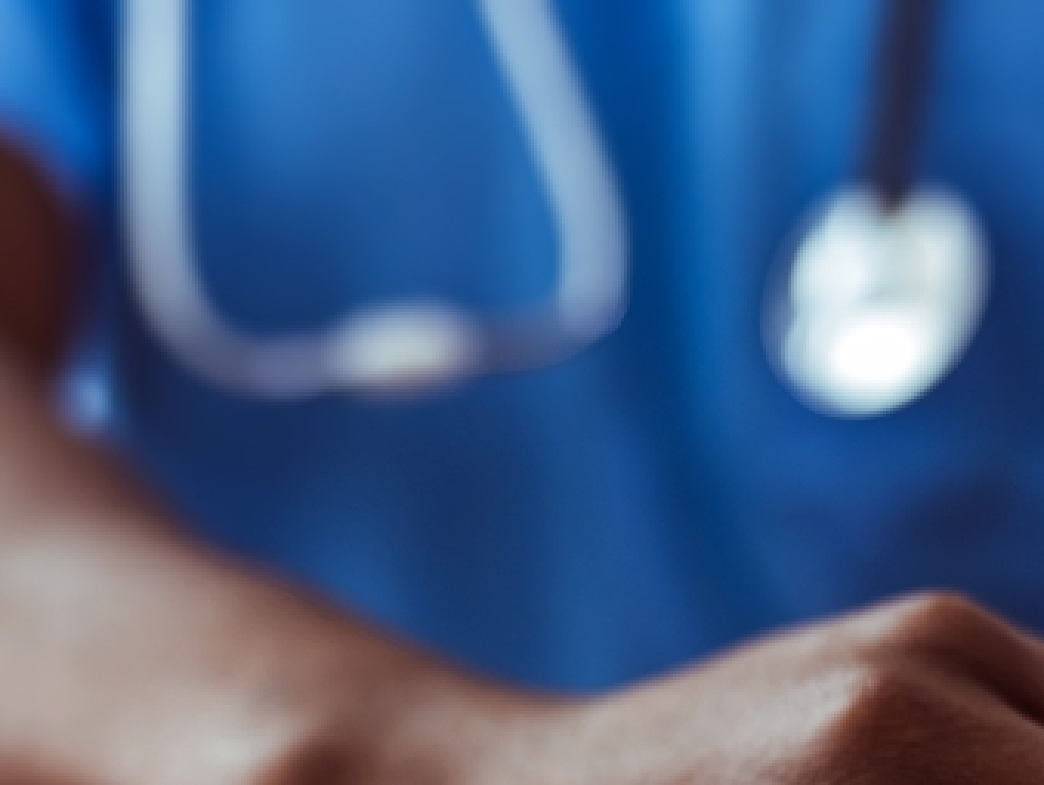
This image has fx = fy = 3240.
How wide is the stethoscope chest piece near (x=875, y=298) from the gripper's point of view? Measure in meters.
0.045 meters

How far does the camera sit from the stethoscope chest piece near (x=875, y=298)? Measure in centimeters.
56.2 centimeters

